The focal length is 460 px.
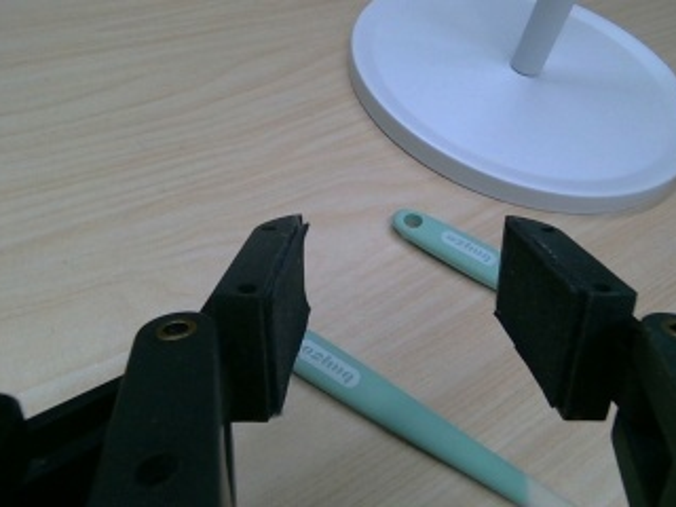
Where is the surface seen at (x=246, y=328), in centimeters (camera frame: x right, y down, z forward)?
(-1.5, 1.3, 7.8)

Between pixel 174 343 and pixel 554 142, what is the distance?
8.68 inches

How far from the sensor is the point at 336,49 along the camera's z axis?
276 millimetres

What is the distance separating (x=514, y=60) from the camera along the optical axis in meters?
0.262

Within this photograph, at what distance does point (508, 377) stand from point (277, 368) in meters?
0.114

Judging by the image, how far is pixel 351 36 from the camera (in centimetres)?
26.4

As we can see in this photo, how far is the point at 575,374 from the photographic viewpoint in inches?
3.09

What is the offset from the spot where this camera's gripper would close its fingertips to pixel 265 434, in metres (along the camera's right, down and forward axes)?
(-0.042, 0.056, 0.038)

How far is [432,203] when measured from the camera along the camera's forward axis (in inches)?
8.33

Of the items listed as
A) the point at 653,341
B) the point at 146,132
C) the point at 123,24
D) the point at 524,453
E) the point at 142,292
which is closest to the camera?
the point at 653,341

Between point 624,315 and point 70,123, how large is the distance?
9.27 inches

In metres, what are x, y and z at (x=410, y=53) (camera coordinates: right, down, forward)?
(0.042, -0.115, 0.260)

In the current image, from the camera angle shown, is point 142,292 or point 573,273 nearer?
point 573,273

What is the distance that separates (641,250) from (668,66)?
0.618 ft

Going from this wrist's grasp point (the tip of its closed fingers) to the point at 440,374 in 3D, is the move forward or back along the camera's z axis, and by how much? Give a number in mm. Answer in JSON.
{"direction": "forward", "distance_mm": 54}

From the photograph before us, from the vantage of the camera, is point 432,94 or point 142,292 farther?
point 432,94

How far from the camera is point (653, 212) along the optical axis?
0.222 meters

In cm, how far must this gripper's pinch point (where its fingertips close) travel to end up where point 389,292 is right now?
7.3

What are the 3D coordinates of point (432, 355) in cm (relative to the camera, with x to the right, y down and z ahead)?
(3.5, 3.8, 16.8)

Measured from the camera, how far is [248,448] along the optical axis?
14.6cm

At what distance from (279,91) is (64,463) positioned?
216mm

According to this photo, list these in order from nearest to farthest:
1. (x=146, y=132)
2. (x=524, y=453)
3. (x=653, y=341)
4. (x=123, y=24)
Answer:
(x=653, y=341), (x=524, y=453), (x=146, y=132), (x=123, y=24)

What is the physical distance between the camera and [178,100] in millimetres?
237

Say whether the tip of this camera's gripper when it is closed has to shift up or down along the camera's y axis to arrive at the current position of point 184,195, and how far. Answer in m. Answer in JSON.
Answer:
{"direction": "up", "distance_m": 0.027}

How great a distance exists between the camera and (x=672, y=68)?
30.6 cm

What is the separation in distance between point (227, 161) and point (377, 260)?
85mm
